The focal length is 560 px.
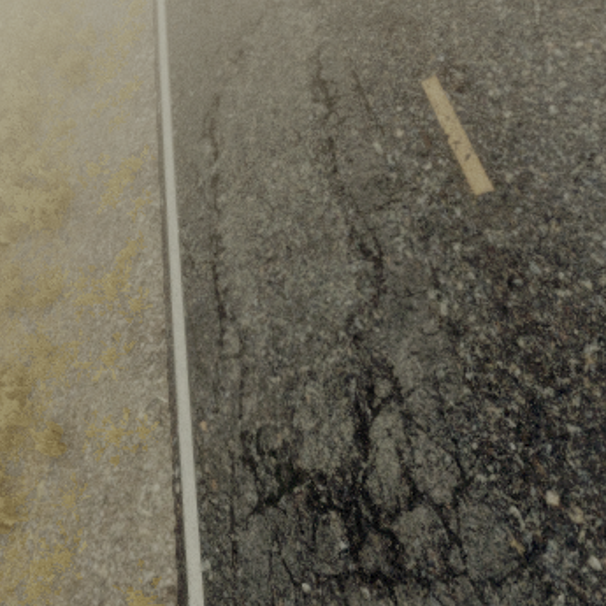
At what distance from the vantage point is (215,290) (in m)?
6.70

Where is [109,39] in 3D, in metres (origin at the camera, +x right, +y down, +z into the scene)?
(-3.95, -5.41, 10.53)

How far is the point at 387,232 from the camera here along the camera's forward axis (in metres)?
6.10

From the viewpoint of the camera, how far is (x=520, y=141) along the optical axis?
5985 mm

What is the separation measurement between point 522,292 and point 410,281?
96 centimetres

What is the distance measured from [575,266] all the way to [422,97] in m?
2.61

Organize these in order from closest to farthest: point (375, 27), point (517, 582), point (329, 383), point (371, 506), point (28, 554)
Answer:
point (517, 582) → point (371, 506) → point (329, 383) → point (28, 554) → point (375, 27)

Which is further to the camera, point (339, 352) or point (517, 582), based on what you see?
point (339, 352)

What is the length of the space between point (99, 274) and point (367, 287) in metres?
4.08

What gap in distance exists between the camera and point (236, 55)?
8.37 m

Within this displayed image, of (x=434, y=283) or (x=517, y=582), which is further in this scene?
(x=434, y=283)

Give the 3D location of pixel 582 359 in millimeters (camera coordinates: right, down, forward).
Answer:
(2135, 403, 5008)

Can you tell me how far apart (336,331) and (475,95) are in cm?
303

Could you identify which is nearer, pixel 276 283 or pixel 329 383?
pixel 329 383

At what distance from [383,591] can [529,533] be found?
1.18m

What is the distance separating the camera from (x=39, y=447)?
6583mm

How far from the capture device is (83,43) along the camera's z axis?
35.3ft

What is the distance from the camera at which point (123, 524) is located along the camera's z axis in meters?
6.10

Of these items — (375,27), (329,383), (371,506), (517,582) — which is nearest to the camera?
(517,582)

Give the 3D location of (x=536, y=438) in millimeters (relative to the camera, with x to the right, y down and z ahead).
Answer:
(1735, 1007, 4895)

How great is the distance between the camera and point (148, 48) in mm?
9798

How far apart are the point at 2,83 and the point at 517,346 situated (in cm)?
1110

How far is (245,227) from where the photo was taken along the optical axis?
6900 mm
